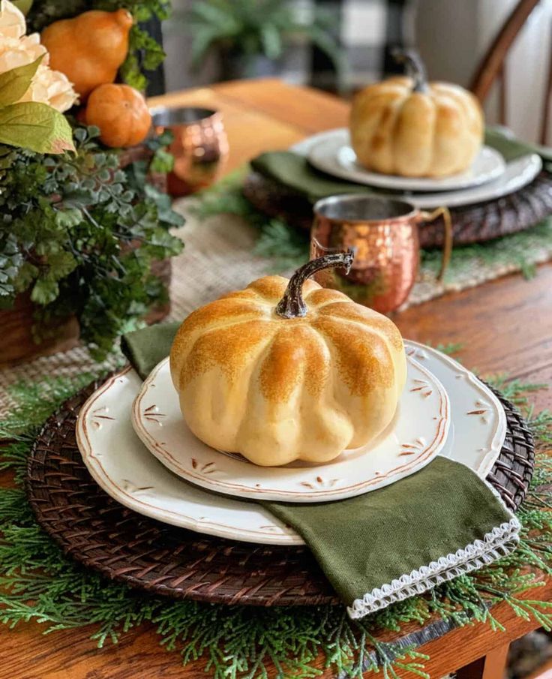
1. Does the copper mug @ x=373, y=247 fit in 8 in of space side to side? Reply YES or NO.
YES
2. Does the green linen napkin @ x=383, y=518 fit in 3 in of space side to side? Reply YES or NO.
NO
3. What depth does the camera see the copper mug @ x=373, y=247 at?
48.6 in
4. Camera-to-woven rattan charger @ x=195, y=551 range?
35.2 in
